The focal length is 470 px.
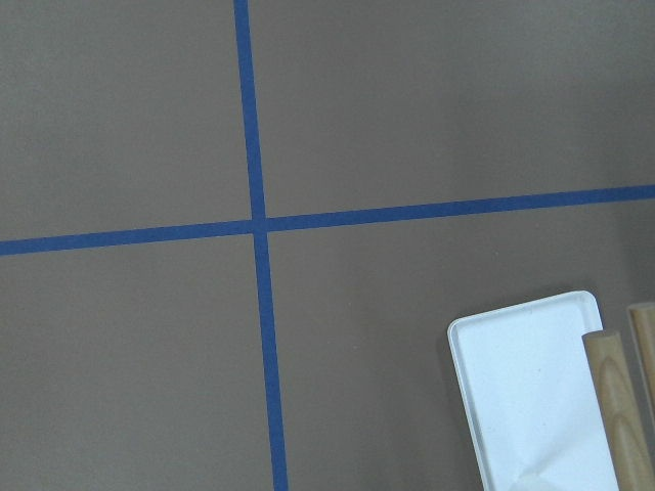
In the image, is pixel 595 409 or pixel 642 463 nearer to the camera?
pixel 642 463

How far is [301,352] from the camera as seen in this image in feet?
1.09

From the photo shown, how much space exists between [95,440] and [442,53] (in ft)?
1.21

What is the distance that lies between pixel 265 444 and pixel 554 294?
0.755ft

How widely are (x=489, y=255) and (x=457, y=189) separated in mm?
52

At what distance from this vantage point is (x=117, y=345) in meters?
0.33

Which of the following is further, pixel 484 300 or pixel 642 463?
pixel 484 300

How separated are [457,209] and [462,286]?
0.06 m

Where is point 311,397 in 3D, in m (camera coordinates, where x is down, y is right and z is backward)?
(0.105, -0.011, -0.332)

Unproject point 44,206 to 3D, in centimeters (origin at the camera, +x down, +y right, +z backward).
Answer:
(-2.9, -20.1, -33.6)

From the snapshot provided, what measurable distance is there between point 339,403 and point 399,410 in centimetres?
4.3

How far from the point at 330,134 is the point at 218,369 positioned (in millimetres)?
185

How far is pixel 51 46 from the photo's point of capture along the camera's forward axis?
34.2 centimetres

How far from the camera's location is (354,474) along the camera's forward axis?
12.98 inches

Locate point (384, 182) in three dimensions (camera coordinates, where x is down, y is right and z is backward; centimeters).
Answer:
(-4.7, 4.1, -34.2)

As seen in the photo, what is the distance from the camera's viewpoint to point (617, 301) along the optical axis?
341mm

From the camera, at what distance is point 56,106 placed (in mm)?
340

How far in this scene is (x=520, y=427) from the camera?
1.088 ft

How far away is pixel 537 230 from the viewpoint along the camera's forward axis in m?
0.34

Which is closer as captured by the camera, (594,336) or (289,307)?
(594,336)

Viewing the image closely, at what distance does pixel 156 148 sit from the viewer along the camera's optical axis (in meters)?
0.34
